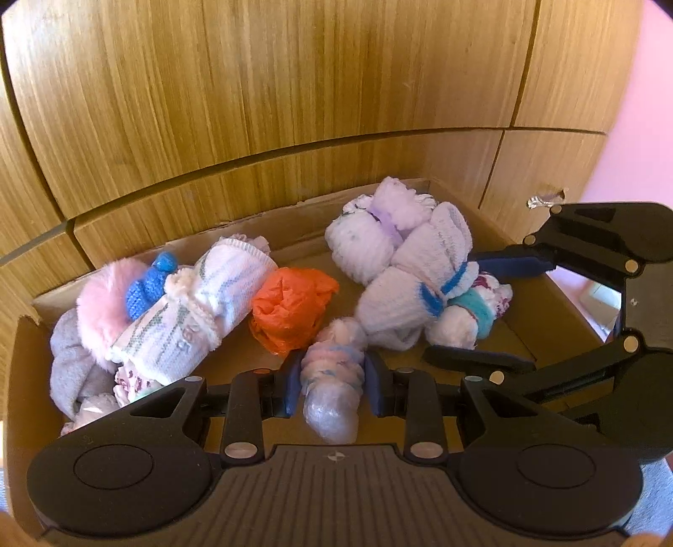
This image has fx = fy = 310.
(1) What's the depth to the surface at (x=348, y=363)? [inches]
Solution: 5.2 in
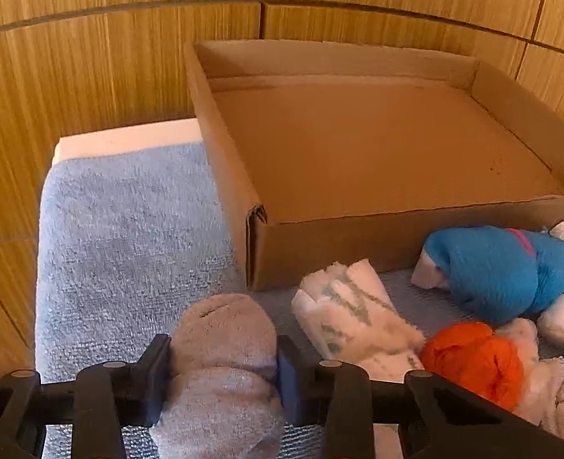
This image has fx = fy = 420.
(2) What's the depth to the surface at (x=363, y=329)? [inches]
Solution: 5.9 in
